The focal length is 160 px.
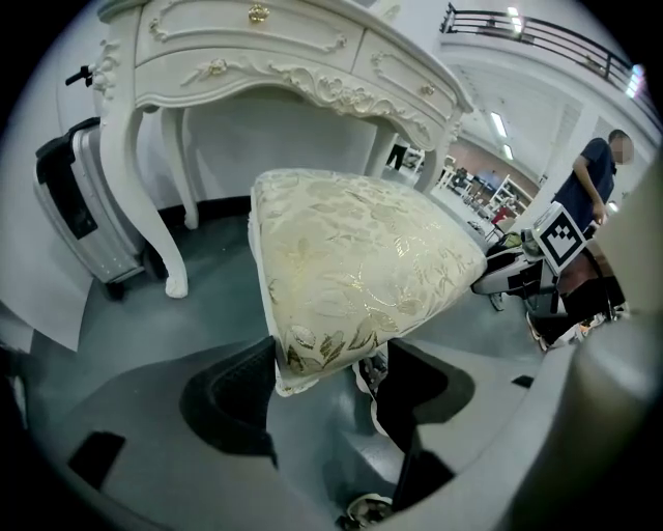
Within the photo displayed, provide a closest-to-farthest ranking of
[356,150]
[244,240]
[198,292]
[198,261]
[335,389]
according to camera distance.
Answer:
[335,389] → [198,292] → [198,261] → [244,240] → [356,150]

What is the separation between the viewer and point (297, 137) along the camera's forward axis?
58.7 cm

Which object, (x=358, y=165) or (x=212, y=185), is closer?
(x=212, y=185)

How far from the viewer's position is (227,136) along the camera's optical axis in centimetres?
44.9

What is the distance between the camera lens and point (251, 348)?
0.061 meters

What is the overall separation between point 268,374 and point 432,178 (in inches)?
28.59

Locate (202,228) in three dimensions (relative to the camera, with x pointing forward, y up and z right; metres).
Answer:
(0.618, 0.166, -0.634)

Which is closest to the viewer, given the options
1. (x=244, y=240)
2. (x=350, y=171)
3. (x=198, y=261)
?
(x=198, y=261)

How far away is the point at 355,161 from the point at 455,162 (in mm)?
6688

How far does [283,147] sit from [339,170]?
341mm

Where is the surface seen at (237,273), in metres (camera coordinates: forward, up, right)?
(0.536, -0.039, -0.362)

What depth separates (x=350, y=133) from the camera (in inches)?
25.92

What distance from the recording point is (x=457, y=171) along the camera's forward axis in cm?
459.2

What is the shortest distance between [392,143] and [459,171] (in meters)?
6.614

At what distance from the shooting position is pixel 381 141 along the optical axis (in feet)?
2.177

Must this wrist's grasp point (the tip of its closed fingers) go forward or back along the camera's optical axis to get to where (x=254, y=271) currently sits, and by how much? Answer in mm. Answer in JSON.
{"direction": "forward", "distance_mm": 452}

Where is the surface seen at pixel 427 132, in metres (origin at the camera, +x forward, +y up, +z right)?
(0.337, 0.384, 0.275)

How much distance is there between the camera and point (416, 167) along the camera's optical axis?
446.9 centimetres

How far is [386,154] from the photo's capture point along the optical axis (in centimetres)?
73.2

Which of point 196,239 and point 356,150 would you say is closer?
point 196,239

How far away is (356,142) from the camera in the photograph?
715mm

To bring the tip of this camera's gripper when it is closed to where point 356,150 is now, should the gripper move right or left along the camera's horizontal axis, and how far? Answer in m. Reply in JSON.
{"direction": "right", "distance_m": 0.121}

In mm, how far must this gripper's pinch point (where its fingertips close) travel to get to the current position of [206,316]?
520

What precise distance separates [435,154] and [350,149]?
0.461 metres

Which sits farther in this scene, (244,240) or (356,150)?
(356,150)

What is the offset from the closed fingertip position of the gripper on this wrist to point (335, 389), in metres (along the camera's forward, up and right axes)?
(0.261, -0.304, -0.004)

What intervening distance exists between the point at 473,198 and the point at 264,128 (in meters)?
7.015
